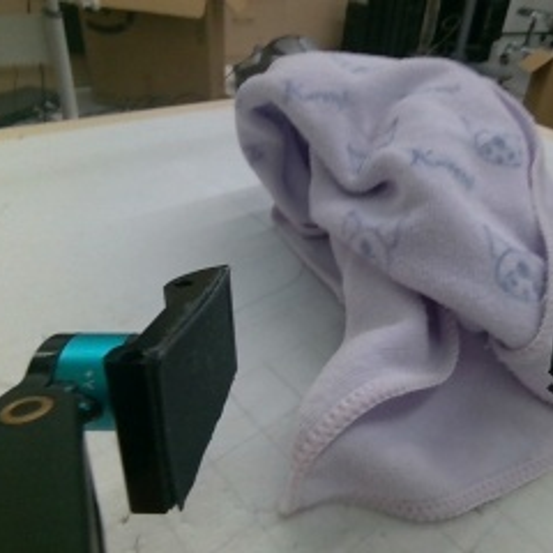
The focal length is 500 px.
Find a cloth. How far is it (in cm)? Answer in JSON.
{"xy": [422, 286], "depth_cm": 15.6}
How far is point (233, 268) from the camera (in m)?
0.241
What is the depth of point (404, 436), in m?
0.165
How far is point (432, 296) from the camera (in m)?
0.157
